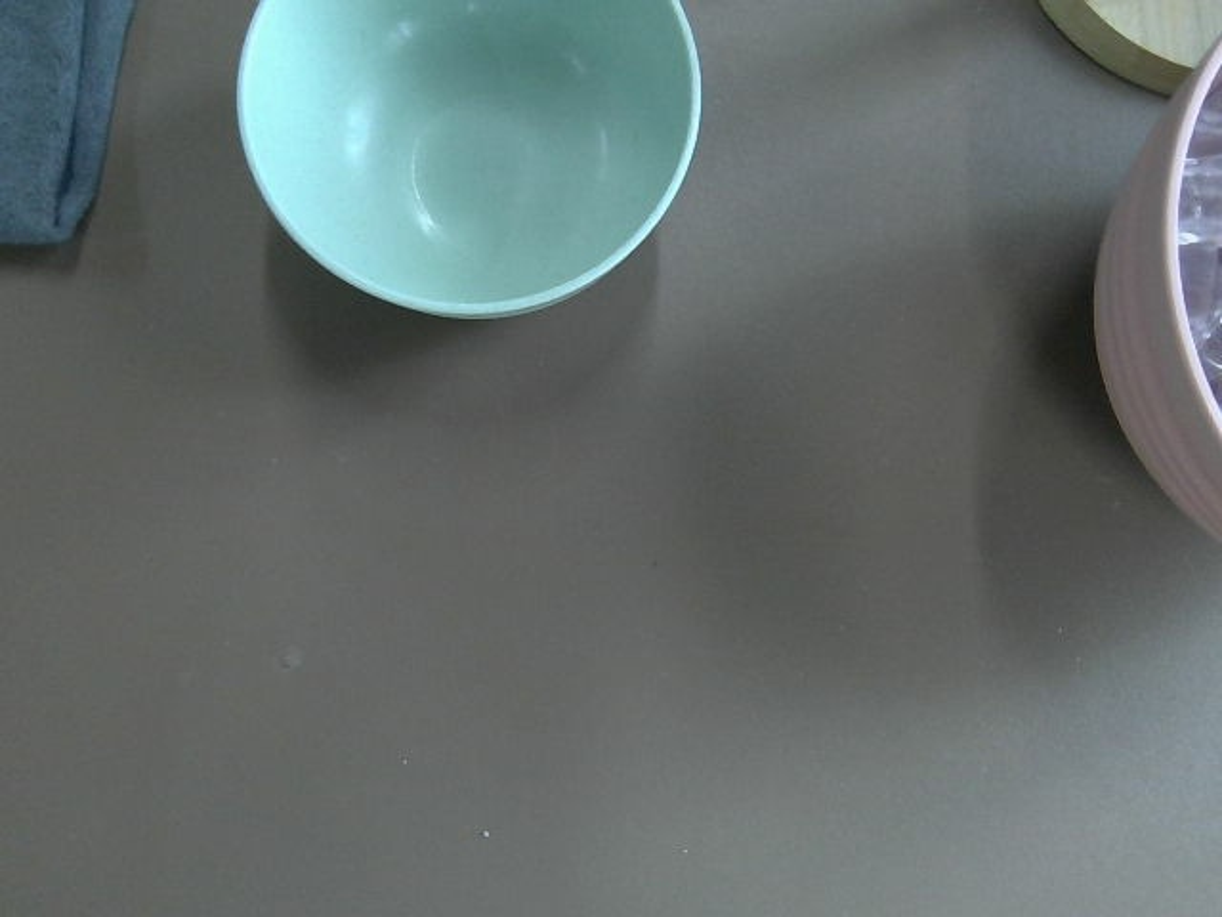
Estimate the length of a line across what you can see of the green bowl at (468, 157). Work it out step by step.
Actual span ≈ 12.6 cm
Opposite edges: (247, 158), (690, 158)
Apparent span = 690 - 247 = 443 px
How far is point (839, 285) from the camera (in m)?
0.31
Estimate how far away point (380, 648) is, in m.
0.29
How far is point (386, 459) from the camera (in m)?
0.30
